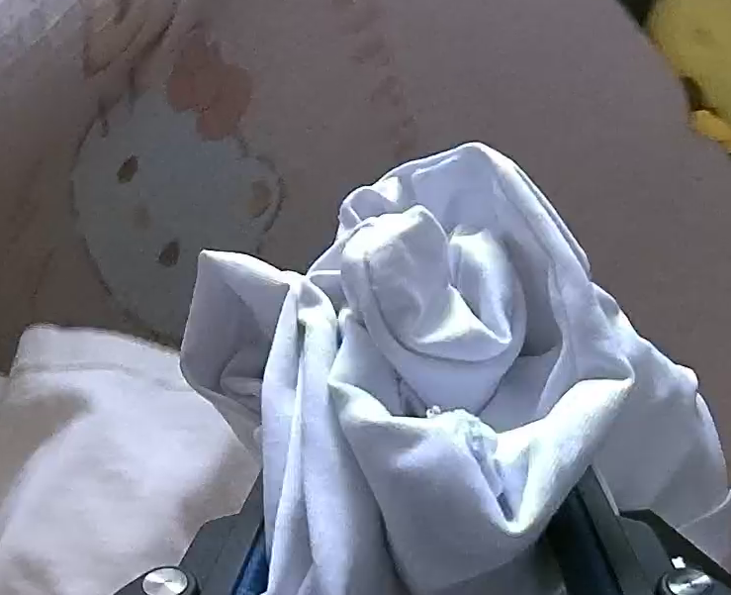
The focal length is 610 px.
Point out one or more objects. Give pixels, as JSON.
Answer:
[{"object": "folded cream garment", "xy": [68, 471]}]

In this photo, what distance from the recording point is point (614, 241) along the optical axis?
47.1 cm

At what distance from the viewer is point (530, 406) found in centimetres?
11.0

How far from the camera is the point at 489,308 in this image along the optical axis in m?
0.110

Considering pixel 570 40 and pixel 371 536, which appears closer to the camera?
pixel 371 536

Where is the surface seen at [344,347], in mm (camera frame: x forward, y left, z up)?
(105, 4, -9)

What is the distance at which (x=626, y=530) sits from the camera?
0.299ft

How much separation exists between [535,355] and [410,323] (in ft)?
0.090

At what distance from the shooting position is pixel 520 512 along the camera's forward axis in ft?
0.291

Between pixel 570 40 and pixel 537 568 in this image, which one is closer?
pixel 537 568

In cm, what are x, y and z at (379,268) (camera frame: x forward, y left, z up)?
(10.5, -0.2, 0.5)

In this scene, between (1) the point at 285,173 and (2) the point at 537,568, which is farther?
(1) the point at 285,173

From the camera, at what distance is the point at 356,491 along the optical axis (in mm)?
96

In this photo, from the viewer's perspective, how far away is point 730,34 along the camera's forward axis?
419mm

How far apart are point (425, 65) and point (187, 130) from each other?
0.570 feet

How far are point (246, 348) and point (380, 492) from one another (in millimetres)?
61

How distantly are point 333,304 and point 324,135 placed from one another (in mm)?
334

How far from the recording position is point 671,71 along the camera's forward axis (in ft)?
1.412
